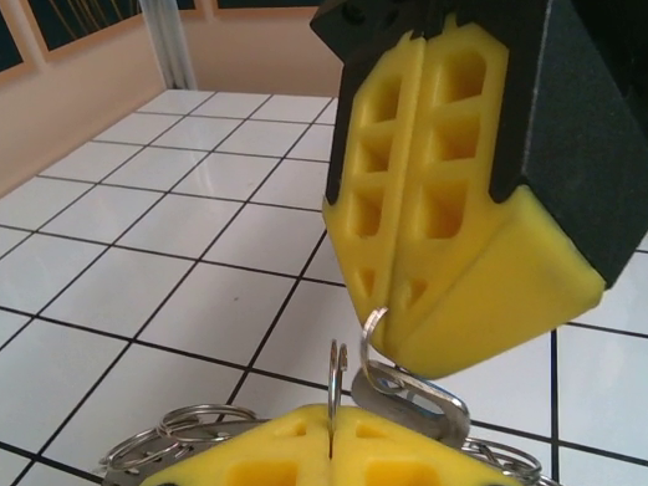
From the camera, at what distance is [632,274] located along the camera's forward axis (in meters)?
0.387

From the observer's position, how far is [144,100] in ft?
2.673

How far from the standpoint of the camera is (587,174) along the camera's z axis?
8.4cm

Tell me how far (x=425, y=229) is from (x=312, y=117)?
2.027 feet

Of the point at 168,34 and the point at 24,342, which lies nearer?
the point at 24,342

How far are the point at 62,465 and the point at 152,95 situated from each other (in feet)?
2.242

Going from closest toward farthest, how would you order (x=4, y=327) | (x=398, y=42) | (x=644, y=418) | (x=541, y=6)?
1. (x=541, y=6)
2. (x=398, y=42)
3. (x=644, y=418)
4. (x=4, y=327)

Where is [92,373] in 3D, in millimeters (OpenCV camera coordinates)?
(-168, 95, 353)

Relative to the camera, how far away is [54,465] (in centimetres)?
29.8

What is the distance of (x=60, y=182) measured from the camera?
596 mm

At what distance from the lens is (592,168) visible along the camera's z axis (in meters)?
0.085

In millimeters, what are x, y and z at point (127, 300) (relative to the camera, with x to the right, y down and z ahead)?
(-166, 49, 415)

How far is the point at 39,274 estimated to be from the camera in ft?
1.489

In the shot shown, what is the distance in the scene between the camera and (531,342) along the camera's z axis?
342 mm

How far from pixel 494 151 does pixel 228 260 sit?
15.13 inches

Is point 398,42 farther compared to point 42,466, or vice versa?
point 42,466

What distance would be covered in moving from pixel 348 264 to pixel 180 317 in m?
0.318

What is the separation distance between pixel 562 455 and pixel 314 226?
11.10 inches

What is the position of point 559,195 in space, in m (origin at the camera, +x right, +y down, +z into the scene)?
(0.038, -0.008, 0.079)

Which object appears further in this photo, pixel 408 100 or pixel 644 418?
pixel 644 418

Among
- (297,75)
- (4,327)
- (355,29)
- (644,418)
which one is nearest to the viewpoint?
(355,29)

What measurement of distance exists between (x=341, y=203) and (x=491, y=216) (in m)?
0.039

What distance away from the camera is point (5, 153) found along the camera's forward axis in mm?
616
